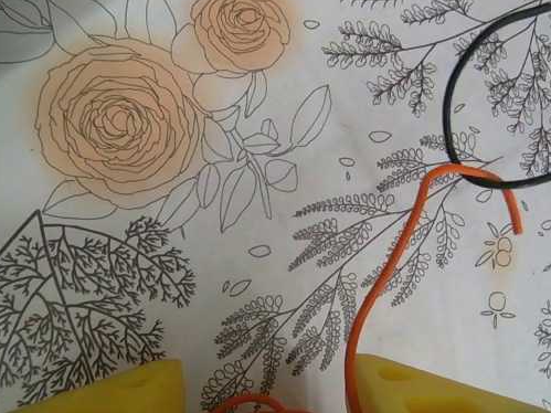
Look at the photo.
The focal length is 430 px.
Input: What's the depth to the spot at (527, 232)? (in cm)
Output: 13.1
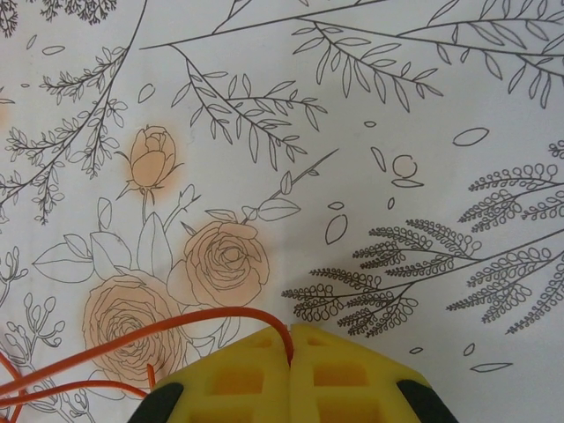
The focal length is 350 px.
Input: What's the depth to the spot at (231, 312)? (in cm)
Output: 9.9
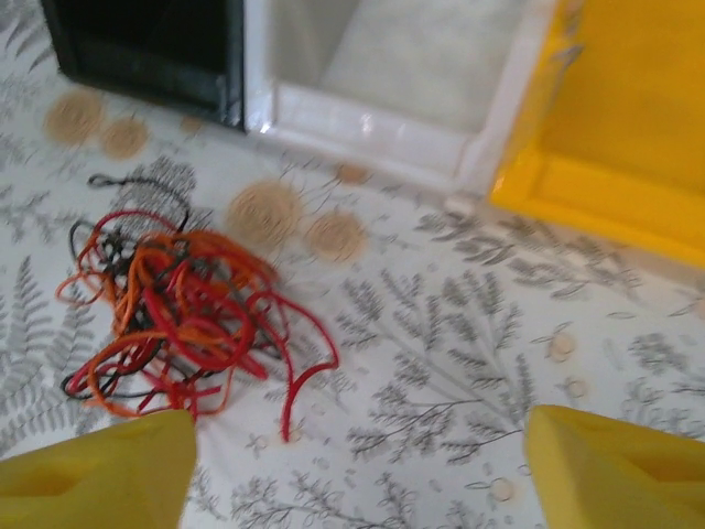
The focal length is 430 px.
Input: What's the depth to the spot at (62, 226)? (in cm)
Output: 24.6
